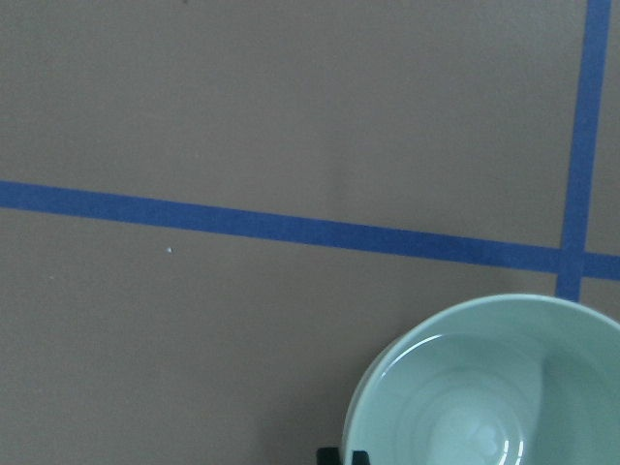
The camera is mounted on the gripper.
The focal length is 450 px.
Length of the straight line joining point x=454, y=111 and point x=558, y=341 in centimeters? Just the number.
9.5

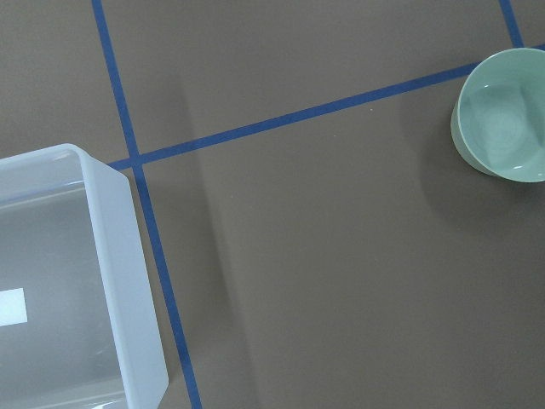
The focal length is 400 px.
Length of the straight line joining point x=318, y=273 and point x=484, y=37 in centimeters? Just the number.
27.7

